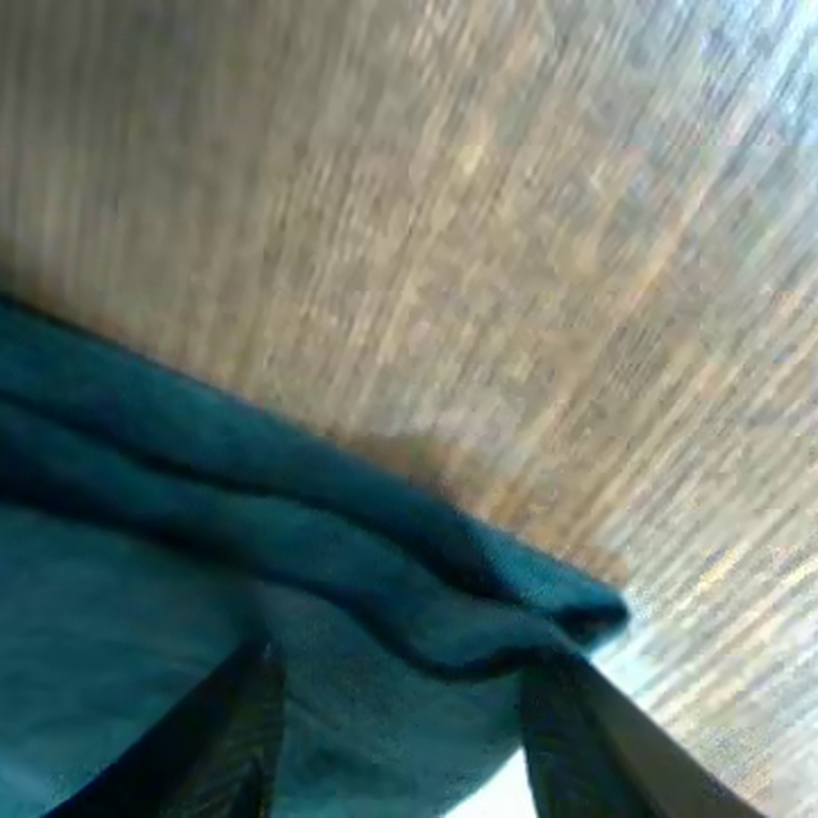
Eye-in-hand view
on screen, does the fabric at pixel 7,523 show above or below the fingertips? above
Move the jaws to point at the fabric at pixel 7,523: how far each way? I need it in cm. left: 4.5 centimeters and up: 2.4 centimeters
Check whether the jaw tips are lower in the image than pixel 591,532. yes
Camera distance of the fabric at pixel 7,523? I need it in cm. 8.3 centimeters
